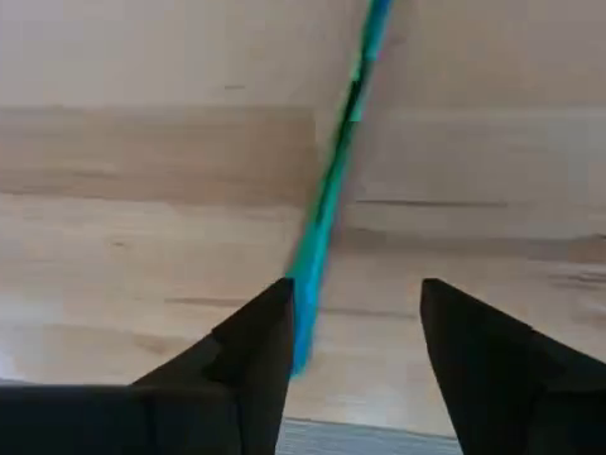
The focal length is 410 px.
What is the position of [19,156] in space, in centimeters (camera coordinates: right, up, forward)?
(-8.7, 2.2, 13.0)

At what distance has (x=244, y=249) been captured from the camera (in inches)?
5.03

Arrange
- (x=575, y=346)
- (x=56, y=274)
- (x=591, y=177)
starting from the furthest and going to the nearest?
(x=56, y=274)
(x=575, y=346)
(x=591, y=177)

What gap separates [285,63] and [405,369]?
0.103 metres

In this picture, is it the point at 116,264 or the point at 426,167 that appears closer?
the point at 426,167

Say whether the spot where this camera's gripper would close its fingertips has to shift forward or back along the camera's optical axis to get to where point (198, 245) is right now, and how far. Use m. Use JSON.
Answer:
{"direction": "forward", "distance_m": 0.023}

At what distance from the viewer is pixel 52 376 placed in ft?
0.588

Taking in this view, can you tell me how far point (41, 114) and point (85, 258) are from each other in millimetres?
49

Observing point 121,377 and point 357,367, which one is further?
point 121,377

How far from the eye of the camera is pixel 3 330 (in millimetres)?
172

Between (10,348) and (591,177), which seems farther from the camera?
(10,348)

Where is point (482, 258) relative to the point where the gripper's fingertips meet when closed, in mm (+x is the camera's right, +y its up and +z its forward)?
(34, 10, 4)

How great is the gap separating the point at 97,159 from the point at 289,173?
5.8 cm

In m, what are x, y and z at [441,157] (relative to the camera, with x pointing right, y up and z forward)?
(0.035, 0.018, 0.102)

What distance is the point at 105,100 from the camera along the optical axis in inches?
4.52

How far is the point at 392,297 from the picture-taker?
12.4cm

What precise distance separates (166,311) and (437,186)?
0.102 meters

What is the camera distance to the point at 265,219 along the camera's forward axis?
0.121 metres

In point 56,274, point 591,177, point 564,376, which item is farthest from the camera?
point 56,274

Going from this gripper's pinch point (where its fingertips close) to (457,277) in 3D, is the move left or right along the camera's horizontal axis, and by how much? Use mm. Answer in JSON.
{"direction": "right", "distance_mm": 28}

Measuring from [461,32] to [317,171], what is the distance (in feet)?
0.156

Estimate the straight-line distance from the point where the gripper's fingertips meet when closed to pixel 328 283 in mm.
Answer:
21

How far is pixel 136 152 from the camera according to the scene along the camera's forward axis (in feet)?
0.394

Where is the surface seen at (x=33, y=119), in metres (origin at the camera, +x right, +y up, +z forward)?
(-0.078, 0.031, 0.122)

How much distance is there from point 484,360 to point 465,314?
0.43 inches

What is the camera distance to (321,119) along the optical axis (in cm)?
10.4

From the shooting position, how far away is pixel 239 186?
11.8 centimetres
